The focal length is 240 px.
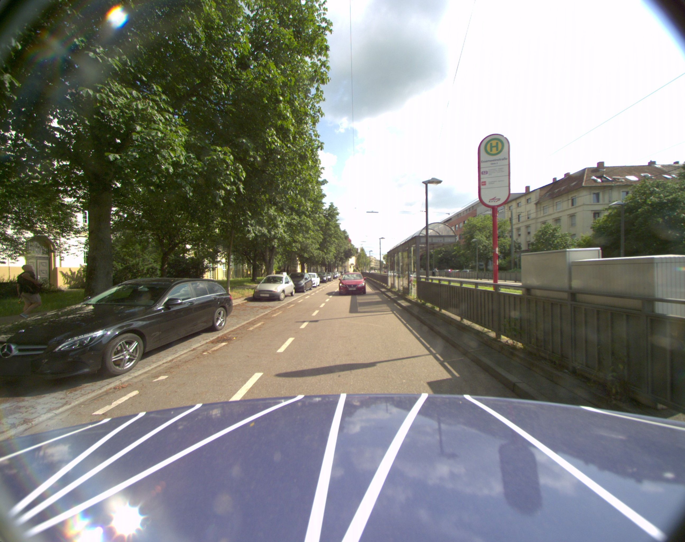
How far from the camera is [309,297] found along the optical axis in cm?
1617

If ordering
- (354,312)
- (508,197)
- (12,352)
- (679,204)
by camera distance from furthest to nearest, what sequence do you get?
1. (679,204)
2. (354,312)
3. (508,197)
4. (12,352)

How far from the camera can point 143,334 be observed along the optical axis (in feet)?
14.0

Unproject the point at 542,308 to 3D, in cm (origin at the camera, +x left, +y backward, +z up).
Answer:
(-263, -318, -46)

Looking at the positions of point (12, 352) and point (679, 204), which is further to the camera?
point (679, 204)

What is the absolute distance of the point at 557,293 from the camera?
2.94 meters

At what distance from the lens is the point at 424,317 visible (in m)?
7.49

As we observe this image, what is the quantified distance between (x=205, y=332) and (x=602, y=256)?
3718cm

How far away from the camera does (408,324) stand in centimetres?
723

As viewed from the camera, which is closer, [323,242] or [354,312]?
[354,312]

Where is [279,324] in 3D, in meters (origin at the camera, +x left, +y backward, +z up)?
(2.13, -8.02, -1.68)

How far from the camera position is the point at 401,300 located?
11.7 m

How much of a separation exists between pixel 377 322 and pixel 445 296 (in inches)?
89.0

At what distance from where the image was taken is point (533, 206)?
52.5 m

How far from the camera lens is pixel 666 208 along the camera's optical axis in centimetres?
1932

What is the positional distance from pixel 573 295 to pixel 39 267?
33.8 meters

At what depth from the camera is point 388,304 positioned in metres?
11.5

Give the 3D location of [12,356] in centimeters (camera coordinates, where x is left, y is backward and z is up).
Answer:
(439, -319, -109)

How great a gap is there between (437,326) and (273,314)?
21.2ft

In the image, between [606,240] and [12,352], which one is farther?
[606,240]

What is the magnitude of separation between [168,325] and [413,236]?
1029 centimetres

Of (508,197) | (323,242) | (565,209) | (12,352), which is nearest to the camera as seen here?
(12,352)

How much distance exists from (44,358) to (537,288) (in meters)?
6.69
